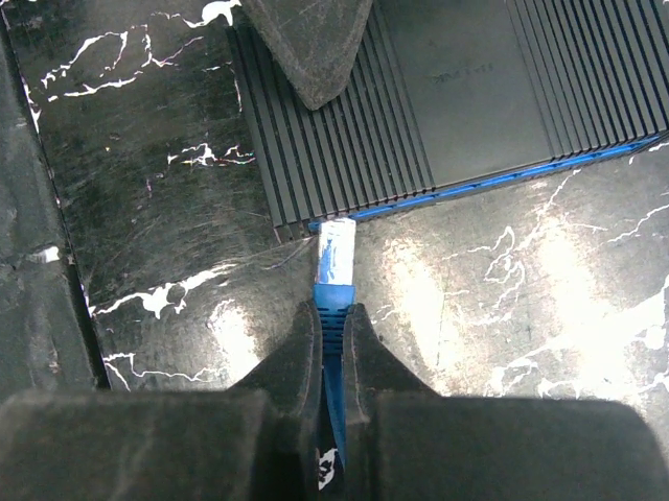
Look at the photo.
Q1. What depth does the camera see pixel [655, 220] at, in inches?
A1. The depth is 6.4 inches.

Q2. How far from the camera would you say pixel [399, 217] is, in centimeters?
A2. Maybe 16.2 centimeters.

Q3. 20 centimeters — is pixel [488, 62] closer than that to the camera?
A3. Yes

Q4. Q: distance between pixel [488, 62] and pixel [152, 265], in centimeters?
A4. Straight line: 13.1 centimeters.

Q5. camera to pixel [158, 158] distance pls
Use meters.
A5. 0.163 meters.

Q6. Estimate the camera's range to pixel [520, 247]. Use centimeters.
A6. I'd say 16.2 centimeters.

